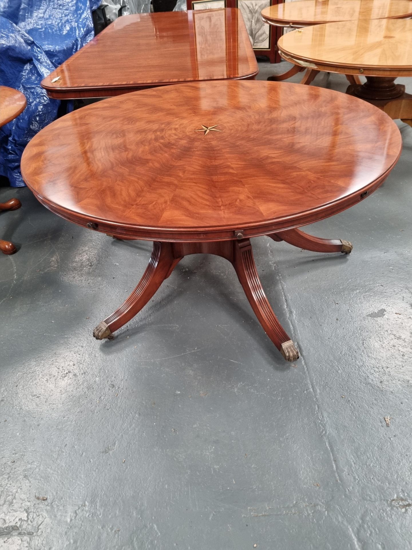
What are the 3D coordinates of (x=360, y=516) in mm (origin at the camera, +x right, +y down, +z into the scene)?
(387, 601, 958)

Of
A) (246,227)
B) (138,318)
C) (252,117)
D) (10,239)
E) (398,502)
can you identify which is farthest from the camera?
(10,239)

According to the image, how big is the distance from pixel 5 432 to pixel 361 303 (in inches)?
52.5

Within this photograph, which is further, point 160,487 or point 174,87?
point 174,87

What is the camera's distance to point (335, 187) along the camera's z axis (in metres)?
0.88

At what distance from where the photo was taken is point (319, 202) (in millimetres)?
837

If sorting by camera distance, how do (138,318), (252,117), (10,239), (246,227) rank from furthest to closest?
1. (10,239)
2. (138,318)
3. (252,117)
4. (246,227)

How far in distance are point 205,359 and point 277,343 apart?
26 centimetres

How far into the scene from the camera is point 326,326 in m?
1.44

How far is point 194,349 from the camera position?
4.59 feet

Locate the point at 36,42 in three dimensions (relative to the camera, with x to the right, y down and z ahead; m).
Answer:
(-1.13, -1.55, 2.57)

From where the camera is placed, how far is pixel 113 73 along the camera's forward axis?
1741 millimetres

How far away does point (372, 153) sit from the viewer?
0.99 meters

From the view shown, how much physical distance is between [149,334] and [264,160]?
793 millimetres

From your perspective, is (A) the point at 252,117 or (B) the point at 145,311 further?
(B) the point at 145,311

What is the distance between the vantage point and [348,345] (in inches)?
53.9

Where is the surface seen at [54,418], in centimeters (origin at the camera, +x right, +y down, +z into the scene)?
(-48, 46, 123)

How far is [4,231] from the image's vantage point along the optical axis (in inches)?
82.6

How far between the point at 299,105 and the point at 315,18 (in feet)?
6.66

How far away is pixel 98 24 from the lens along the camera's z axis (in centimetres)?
342

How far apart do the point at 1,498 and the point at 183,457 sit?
0.51m

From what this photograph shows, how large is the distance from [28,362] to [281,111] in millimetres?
1261

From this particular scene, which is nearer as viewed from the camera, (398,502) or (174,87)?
(398,502)
